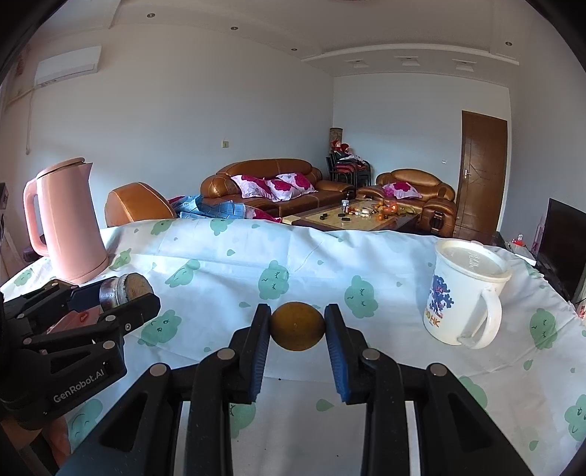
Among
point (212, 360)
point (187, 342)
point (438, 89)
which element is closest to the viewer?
point (212, 360)

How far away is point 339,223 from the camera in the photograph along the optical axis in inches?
64.33

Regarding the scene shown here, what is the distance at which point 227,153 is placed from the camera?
278.2 centimetres

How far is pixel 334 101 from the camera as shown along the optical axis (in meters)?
4.11

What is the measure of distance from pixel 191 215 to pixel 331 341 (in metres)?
1.33

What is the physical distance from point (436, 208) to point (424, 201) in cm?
33.9

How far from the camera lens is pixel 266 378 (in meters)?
0.17

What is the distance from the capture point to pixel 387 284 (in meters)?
0.28

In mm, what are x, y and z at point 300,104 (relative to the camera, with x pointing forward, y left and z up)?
(3504, -115, 2355)

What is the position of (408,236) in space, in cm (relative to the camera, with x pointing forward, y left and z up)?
(32.4, -18.0, 0.4)

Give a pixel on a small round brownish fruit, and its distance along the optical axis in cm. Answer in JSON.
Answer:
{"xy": [297, 325], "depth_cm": 10.3}

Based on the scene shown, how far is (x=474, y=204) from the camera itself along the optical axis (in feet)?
9.72

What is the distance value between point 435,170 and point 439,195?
26.15 inches

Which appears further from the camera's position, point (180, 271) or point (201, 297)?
point (180, 271)

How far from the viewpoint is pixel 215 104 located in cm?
245.2

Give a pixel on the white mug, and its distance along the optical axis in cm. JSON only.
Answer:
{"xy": [465, 293], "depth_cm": 16.5}

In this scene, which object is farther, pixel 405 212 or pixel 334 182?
pixel 334 182

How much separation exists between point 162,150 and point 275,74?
86.02 inches

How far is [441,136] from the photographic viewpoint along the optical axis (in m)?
3.02
